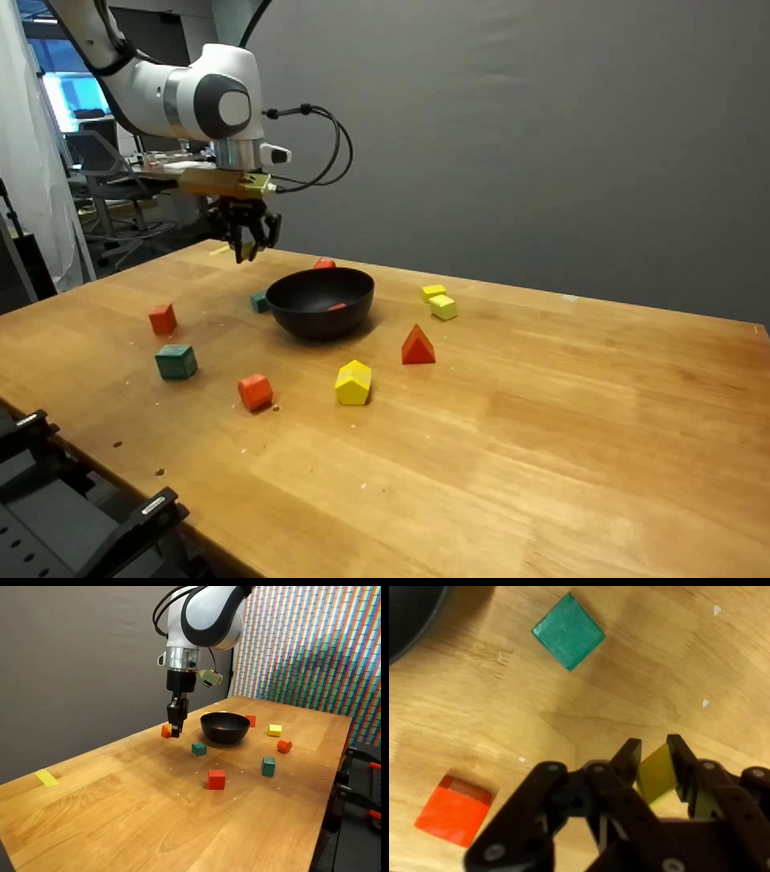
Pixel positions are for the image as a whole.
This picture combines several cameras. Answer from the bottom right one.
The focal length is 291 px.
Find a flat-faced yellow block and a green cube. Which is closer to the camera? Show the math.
Flat-faced yellow block: at (658, 778), depth ≈ 15.2 cm
Green cube: at (569, 631), depth ≈ 17.8 cm
Depths: 15.2 < 17.8
Closer to the camera: flat-faced yellow block
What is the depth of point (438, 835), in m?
0.205
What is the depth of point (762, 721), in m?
0.256
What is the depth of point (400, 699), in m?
0.201
